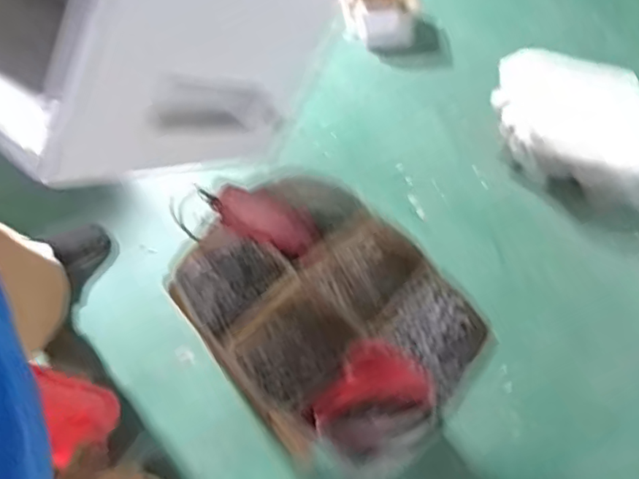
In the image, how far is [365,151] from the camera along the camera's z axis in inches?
54.33

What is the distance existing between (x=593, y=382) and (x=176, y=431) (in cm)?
86.1

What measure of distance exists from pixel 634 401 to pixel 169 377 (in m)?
0.956

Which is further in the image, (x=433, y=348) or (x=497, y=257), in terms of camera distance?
(x=497, y=257)

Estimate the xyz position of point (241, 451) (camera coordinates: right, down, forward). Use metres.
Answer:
(-0.155, 0.424, 1.142)

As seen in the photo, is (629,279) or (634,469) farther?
(629,279)

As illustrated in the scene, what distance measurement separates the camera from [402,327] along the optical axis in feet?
2.470

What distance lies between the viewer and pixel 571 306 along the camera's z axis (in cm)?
120.1

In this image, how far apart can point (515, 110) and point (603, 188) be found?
0.265 meters

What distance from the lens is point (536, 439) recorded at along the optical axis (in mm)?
1045

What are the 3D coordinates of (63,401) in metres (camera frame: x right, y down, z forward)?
(-0.472, 0.301, 1.075)

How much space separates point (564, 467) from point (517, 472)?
8.3 cm

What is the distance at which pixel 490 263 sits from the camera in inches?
50.06

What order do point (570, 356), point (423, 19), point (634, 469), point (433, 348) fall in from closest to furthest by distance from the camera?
point (433, 348) < point (634, 469) < point (570, 356) < point (423, 19)

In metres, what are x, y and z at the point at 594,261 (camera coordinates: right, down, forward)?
(0.613, 0.050, 1.232)

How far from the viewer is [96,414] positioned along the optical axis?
1.106m

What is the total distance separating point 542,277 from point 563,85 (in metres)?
0.433

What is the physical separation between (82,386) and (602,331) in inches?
41.72

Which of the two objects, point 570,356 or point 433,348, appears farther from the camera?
point 570,356

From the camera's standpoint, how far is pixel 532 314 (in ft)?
3.993

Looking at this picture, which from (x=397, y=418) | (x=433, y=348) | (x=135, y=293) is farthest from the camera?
(x=135, y=293)

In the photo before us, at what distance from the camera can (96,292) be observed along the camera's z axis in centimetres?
127.6

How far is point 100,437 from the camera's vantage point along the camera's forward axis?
1.097 meters
